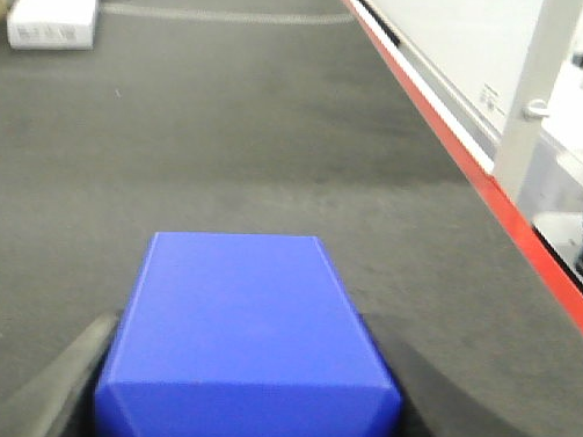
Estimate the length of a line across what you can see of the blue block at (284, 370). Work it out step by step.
True span ≈ 4.6 cm
Endpoints: (103, 370), (386, 370)
Span in the image = 386 - 103 = 283 px
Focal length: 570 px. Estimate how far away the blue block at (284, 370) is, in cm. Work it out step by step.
Distance from the camera = focal length × true span / span in the image = 570 × 4.6 / 283 = 9.3 cm
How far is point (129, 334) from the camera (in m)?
0.100
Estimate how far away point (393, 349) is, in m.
0.106
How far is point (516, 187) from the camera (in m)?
0.714
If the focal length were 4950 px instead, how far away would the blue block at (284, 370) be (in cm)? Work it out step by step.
Distance from the camera = focal length × true span / span in the image = 4950 × 4.6 / 283 = 80.5 cm
